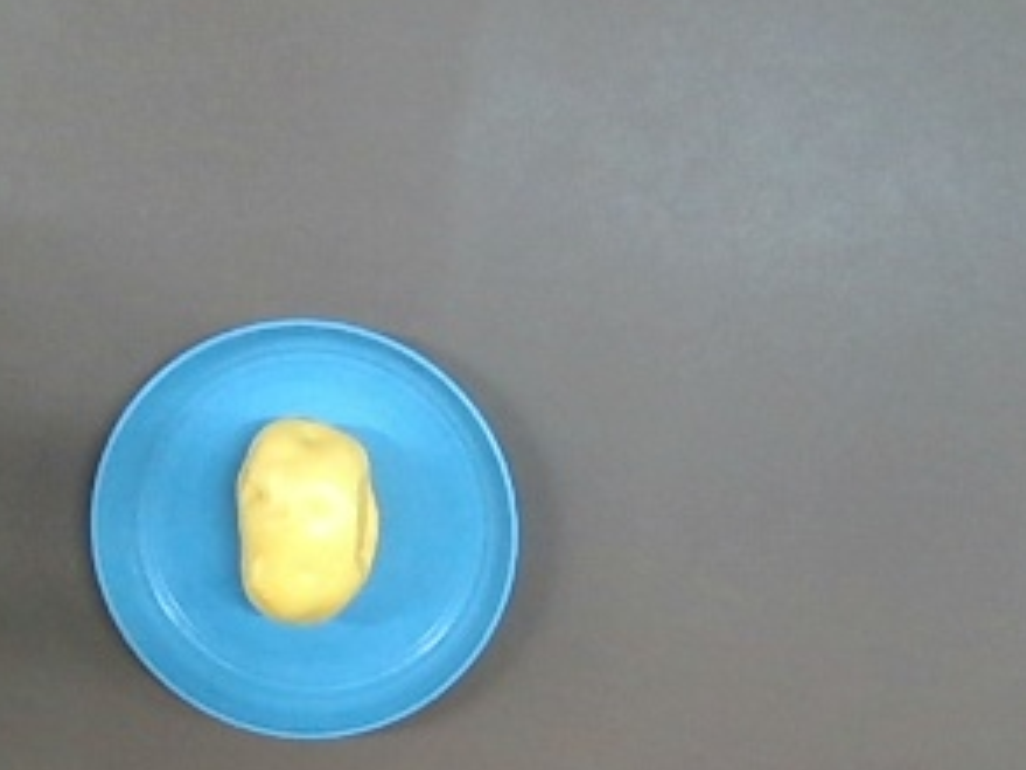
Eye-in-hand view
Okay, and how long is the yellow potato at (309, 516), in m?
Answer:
The longest side of the yellow potato at (309, 516) is approximately 0.090 m.
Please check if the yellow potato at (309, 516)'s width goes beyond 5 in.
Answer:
no
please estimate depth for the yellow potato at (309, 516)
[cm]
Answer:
Measured from the camera, the yellow potato at (309, 516) is 59.9 cm away.
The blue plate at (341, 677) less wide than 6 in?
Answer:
no
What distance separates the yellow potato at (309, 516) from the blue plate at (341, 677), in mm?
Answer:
From the yellow potato at (309, 516) to the blue plate at (341, 677) it is 99 mm.
